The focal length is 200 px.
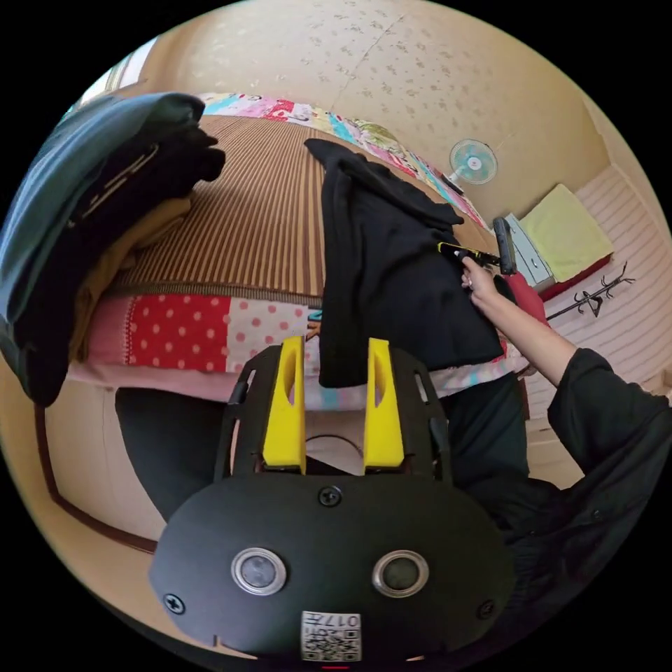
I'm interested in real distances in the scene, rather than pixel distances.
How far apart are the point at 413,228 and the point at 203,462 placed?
2.044 ft

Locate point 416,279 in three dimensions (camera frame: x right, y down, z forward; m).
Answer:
(0.155, -0.127, 0.367)

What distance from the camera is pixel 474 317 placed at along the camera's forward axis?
0.42 meters

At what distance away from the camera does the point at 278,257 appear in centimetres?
26.3

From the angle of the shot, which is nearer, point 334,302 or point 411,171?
point 334,302

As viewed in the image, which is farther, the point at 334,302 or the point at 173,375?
the point at 334,302

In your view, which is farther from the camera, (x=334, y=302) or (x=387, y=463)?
(x=334, y=302)

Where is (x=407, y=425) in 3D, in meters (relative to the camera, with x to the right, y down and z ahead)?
(0.027, 0.033, 0.073)

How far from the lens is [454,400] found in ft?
1.92

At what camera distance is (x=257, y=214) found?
0.904 feet

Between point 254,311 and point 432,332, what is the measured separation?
0.30 m

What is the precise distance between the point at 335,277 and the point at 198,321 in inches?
7.53

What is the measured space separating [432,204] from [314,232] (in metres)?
0.54

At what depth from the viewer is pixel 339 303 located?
267 millimetres

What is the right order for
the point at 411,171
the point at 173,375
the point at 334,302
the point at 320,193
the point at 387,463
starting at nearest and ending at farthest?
the point at 387,463 < the point at 173,375 < the point at 334,302 < the point at 320,193 < the point at 411,171

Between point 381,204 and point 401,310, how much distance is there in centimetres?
33.6

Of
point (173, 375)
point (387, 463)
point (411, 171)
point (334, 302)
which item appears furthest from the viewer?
point (411, 171)

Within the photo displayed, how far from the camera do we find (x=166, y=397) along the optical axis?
169 millimetres

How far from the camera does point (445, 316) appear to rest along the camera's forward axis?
36.9 centimetres

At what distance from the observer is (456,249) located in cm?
43.3

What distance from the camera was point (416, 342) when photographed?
320mm

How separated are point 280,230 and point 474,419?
2.259 feet

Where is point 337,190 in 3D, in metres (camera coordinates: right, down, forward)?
(-0.006, -0.330, 0.355)
